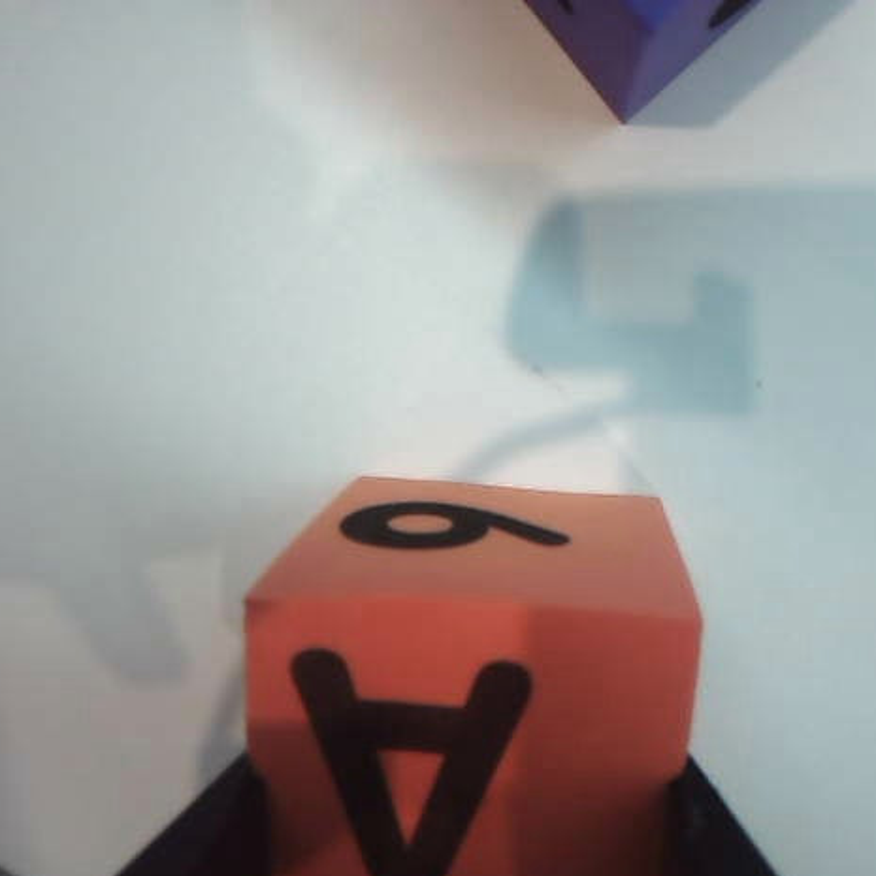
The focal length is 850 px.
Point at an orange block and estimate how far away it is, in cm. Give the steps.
Pixel: (473, 654)
Edge pixels: (247, 691), (694, 691)
Size in the image = 694 − 247 = 447 px
Physical size ≈ 4.8 cm
Distance = focal length × physical size ÷ size in the image = 850 × 4.8 ÷ 447 = 9.1 cm
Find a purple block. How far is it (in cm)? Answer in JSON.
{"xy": [632, 46], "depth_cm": 9.3}
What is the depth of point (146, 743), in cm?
15.3
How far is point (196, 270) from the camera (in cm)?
13.5
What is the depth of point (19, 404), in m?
0.140
